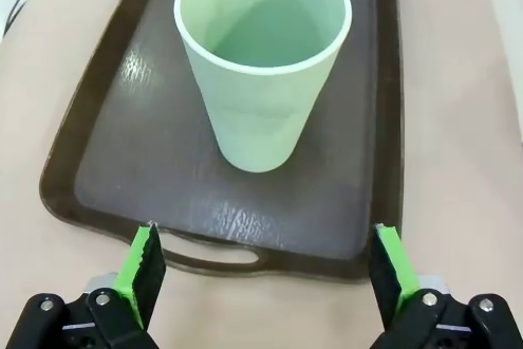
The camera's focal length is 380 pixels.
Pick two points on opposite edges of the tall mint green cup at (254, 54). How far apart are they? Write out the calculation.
True span: about 8.1 cm
Endpoints: (174, 17), (322, 86)
Apparent span = sqrt((322 - 174)^2 + (86 - 17)^2) = 163 px
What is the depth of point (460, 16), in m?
0.407
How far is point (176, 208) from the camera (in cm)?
29.5
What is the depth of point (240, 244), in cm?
28.2
